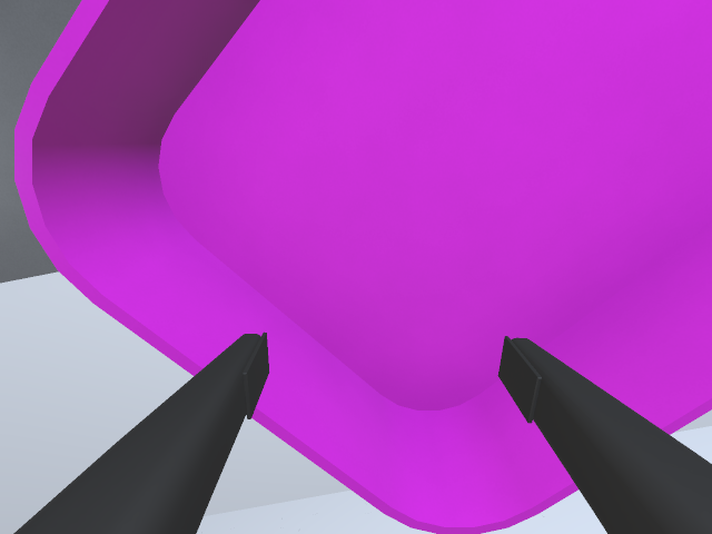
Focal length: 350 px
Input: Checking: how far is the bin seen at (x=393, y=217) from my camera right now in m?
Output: 0.147 m, roughly.
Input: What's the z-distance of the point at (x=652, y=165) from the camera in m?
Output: It's about 0.140 m away.
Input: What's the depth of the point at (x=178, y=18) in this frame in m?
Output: It's about 0.095 m away.
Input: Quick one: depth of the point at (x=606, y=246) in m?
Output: Depth: 0.151 m.
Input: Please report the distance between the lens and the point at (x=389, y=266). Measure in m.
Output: I'd say 0.155 m.
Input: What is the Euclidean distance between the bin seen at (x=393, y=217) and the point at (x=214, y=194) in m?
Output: I'd say 0.074 m.
